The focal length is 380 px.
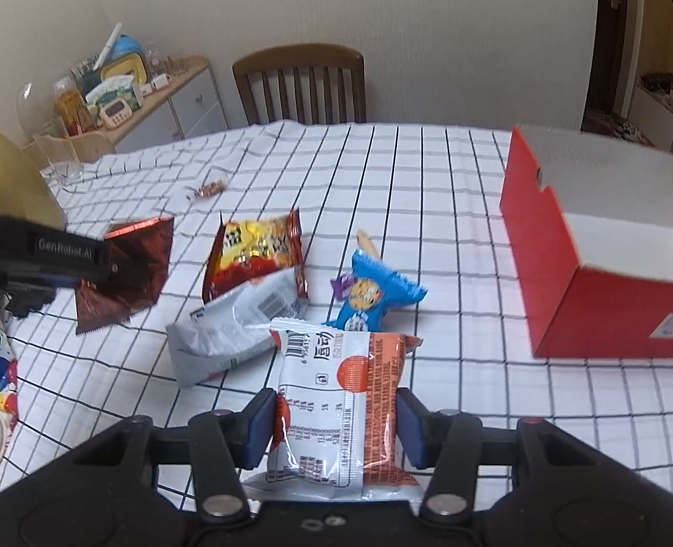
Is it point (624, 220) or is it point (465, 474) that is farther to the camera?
point (624, 220)

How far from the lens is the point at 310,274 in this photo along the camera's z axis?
365mm

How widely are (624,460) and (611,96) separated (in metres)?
3.148

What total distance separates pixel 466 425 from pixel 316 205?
37.9cm

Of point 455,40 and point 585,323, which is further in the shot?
point 455,40

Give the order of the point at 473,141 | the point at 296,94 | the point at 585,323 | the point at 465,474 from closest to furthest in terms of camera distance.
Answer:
the point at 465,474 → the point at 585,323 → the point at 473,141 → the point at 296,94

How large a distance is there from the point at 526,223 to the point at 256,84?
3.623 ft

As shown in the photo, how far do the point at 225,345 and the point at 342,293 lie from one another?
0.113m

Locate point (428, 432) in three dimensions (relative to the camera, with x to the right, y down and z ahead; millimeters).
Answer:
(24, 41, 91)

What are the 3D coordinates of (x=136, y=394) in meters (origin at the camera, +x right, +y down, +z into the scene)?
(-0.177, 0.103, 0.289)

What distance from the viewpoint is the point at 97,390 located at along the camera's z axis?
29.5 cm

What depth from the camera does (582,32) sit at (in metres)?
0.828

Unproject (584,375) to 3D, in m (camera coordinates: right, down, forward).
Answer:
(0.202, 0.078, 0.251)

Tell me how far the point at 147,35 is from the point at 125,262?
4.155ft

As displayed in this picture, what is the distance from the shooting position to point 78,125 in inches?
26.87

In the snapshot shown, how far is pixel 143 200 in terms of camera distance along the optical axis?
517 mm

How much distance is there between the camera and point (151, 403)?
282 mm

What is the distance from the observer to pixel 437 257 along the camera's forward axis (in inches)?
14.19

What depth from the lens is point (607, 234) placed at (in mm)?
356

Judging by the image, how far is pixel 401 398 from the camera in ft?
0.392

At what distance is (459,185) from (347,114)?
0.783 meters

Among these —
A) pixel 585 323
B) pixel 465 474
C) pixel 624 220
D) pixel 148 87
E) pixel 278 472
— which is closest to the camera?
pixel 465 474

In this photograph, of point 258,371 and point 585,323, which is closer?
point 585,323
